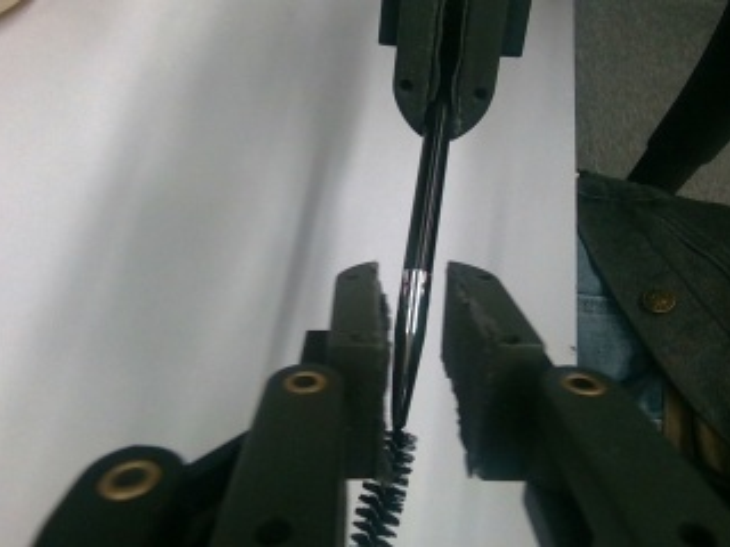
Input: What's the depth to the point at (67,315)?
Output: 18.5cm
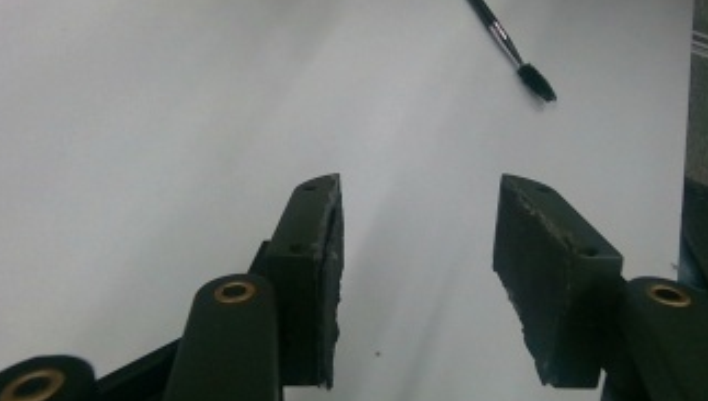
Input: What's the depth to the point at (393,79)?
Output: 22.9cm
